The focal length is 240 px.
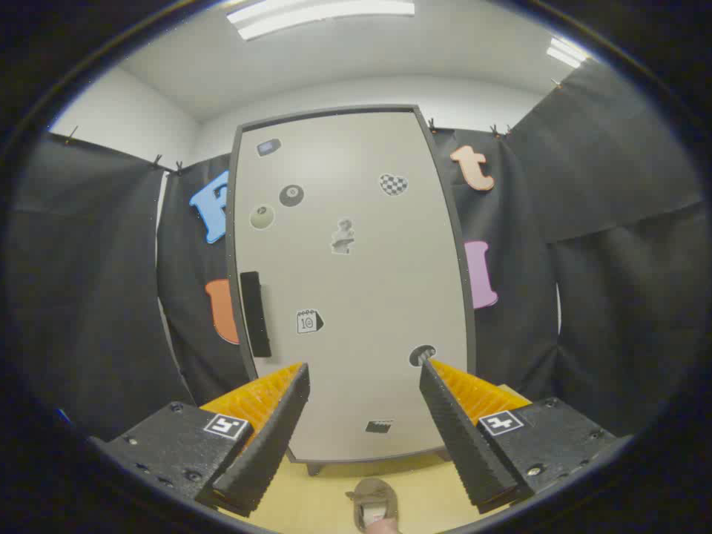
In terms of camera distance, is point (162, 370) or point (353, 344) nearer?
point (353, 344)

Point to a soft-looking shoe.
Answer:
[373,500]

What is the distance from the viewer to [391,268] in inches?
13.98

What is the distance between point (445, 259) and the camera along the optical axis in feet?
1.156

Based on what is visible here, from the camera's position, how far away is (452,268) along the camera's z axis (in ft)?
1.151

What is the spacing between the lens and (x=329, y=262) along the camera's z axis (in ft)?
1.179

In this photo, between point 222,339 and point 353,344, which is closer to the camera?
point 353,344

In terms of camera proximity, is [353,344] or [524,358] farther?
[524,358]

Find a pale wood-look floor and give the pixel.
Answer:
(320, 497)

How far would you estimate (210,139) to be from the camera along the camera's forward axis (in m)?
1.540

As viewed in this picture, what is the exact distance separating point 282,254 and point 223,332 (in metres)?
0.890

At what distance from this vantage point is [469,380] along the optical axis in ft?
0.338

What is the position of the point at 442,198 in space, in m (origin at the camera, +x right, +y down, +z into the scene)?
(0.139, -0.128, 0.362)

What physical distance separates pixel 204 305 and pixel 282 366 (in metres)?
0.905

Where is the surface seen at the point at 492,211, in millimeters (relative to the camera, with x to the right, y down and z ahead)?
(646, -307, 998)

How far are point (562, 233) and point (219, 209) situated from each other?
150.7cm

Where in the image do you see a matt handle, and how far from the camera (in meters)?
[255, 314], 0.329 meters

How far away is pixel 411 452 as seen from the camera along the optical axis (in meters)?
0.337

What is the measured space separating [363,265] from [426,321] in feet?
0.448

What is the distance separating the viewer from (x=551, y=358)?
76.7cm

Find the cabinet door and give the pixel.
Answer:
(364, 297)
